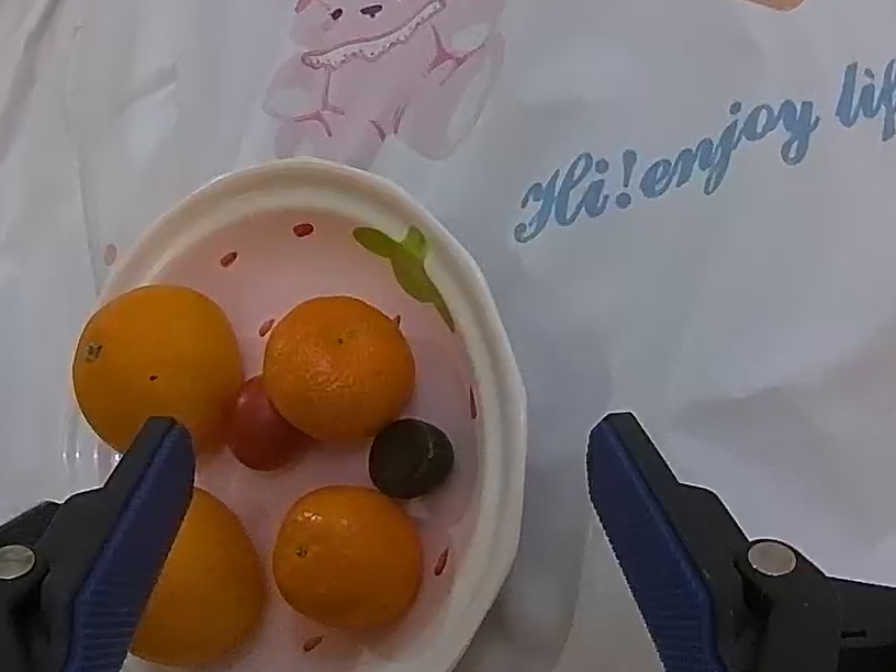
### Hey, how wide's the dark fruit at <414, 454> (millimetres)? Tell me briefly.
About 25 millimetres, judging by the image.

